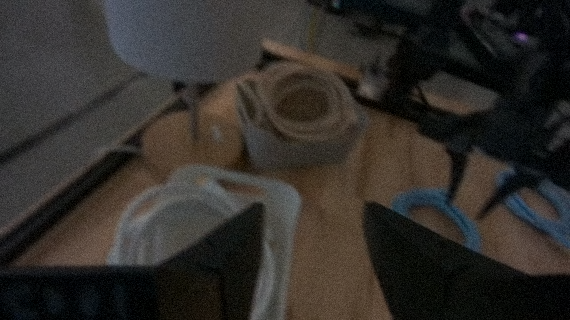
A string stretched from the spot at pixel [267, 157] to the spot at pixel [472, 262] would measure 36.6 centimetres.
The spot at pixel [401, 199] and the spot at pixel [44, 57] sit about 283.8 centimetres from each other.
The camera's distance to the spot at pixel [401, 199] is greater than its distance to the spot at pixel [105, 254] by 12.1 centimetres.
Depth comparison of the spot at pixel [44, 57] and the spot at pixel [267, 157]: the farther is the spot at pixel [44, 57].
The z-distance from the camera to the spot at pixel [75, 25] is 265.6 centimetres.
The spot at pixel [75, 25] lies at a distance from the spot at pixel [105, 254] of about 324.6 centimetres.
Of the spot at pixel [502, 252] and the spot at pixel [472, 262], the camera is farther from the spot at pixel [502, 252].
